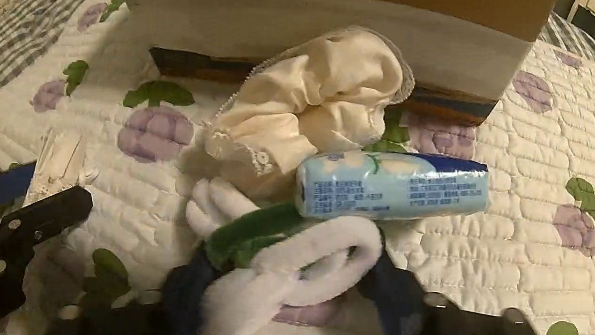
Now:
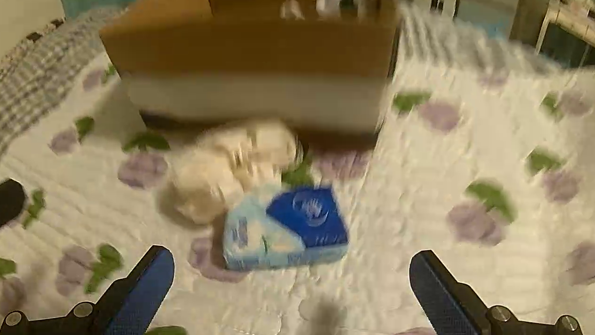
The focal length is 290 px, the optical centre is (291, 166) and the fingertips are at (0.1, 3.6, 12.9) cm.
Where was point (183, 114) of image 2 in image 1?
[222, 51]
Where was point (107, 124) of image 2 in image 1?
[104, 69]
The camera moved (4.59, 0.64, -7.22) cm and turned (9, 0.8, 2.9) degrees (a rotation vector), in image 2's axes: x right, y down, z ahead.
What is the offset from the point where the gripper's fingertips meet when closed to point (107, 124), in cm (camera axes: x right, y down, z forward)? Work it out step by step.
In image 1: (104, 69)
Lens distortion: too large to triangulate
Depth by eye ~ 26.5 cm
Right of the camera ~ -19.9 cm
Down from the camera ~ -4.5 cm
Offset = (right, down, depth) - fingertips = (-19.9, -4.5, 26.5) - (0.1, 3.6, 12.9) = (-20.0, -8.1, 13.6) cm
If I closed now, would that point be between the fingertips? no
